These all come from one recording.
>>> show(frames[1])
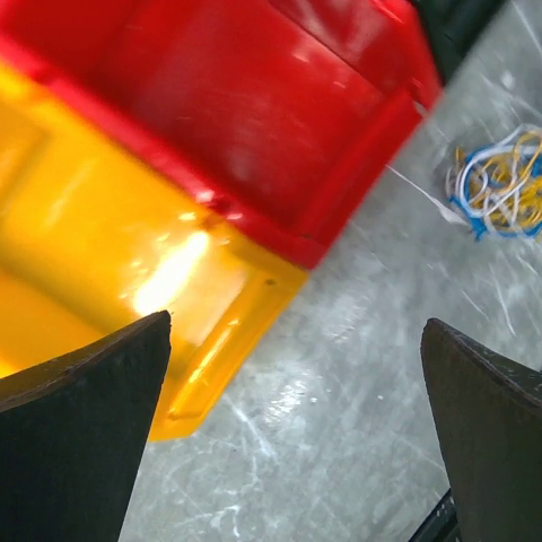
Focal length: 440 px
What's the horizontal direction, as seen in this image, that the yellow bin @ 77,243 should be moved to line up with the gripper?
right
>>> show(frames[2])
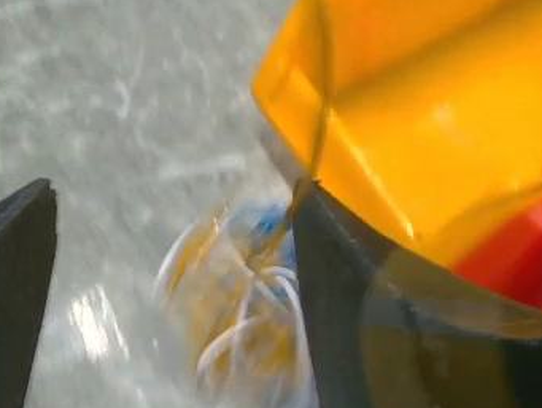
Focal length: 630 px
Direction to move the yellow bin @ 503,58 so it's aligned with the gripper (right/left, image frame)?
left
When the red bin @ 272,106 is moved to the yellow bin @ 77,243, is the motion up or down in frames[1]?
down
